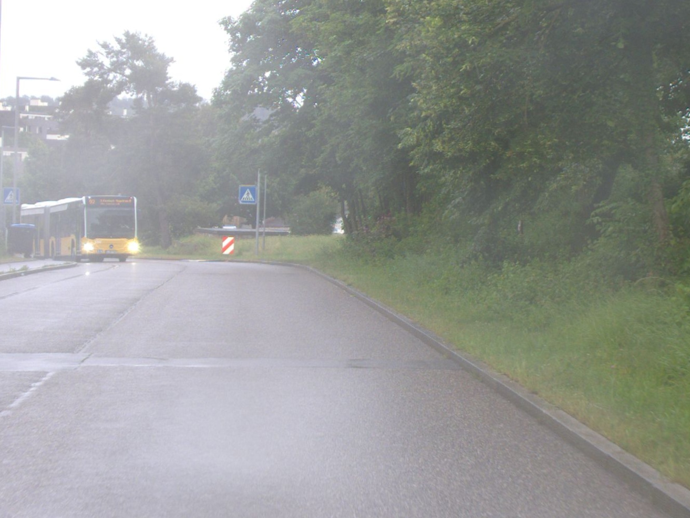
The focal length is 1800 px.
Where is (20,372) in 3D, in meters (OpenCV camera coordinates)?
(-2.73, 0.95, 15.11)

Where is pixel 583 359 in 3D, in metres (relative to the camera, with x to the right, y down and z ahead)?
(1.95, 0.81, 14.81)

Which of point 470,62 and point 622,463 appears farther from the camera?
point 470,62

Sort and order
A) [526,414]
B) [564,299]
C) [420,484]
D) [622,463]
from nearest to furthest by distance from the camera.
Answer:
[420,484] → [622,463] → [526,414] → [564,299]

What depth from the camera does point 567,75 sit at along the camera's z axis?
21039 mm

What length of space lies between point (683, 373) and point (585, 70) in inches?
323

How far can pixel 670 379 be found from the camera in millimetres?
13408

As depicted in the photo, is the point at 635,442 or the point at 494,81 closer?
the point at 635,442

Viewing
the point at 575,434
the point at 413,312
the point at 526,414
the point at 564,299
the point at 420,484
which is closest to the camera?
the point at 420,484

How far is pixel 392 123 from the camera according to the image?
40598 millimetres

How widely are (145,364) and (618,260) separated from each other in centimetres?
916

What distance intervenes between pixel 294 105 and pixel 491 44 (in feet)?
144

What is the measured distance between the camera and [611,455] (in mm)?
10801

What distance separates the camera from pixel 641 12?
64.4ft

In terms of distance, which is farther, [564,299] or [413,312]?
[413,312]

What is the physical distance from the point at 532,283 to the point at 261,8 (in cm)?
3895

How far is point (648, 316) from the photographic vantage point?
650 inches

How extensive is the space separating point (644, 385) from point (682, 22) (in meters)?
10.9

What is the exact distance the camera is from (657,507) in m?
8.81

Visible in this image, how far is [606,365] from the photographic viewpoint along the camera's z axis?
1430cm

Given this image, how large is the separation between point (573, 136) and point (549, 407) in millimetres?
8786

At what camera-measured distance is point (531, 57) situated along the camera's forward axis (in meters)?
20.6

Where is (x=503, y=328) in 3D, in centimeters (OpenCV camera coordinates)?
(165, 72, 1881)
